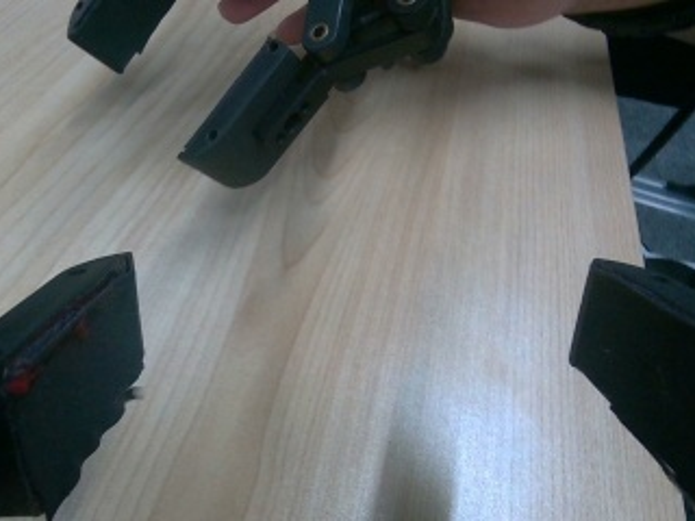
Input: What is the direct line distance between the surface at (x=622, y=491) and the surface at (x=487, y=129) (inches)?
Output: 5.9 in or so.
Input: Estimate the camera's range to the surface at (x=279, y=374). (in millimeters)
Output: Around 141 mm.
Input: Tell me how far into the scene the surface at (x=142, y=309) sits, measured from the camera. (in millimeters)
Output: It's roughly 147 mm from the lens.
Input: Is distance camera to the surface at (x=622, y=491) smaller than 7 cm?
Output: No
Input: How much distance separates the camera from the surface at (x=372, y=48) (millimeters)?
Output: Depth: 117 mm.
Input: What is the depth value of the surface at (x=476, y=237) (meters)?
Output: Around 0.182 m.
